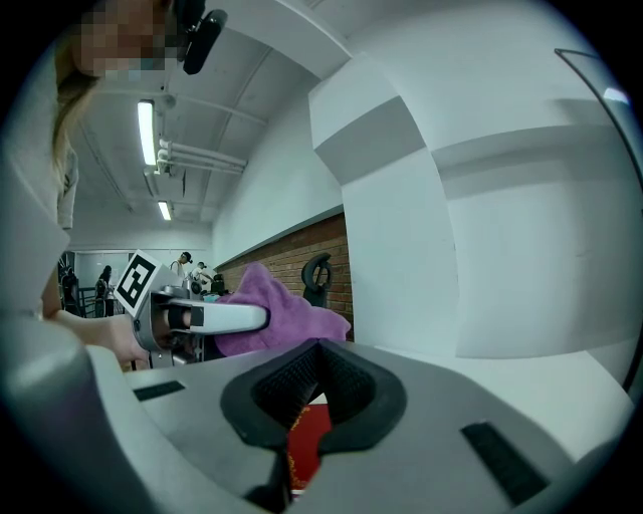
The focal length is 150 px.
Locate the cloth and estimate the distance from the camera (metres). column 270, row 300, 0.15 m
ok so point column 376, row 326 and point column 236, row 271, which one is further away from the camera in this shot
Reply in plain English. Checking point column 376, row 326 against point column 236, row 271, the farther from the camera turns out to be point column 236, row 271.
